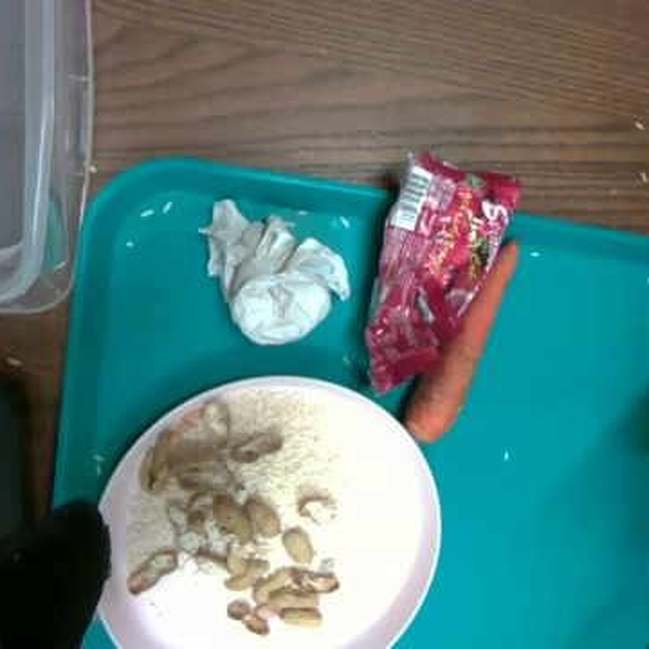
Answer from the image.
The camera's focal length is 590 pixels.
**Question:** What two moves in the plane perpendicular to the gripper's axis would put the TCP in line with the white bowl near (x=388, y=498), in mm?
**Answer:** In the end effector's frame, pointing the fingers straight at the white bowl near (x=388, y=498) calls for a shift of 2 mm to the right and 167 mm down.

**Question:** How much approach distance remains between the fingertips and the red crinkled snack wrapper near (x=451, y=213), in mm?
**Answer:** About 241 mm.

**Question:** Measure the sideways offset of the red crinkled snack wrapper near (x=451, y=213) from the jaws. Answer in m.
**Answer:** Roughly 0.035 m to the right.

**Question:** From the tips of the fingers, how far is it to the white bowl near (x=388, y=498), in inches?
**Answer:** The gap is 10.0 in.

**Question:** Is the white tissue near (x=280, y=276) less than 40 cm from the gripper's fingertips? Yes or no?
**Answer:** yes

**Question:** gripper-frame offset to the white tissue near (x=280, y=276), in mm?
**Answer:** It's 54 mm to the left, 36 mm down and 208 mm forward.

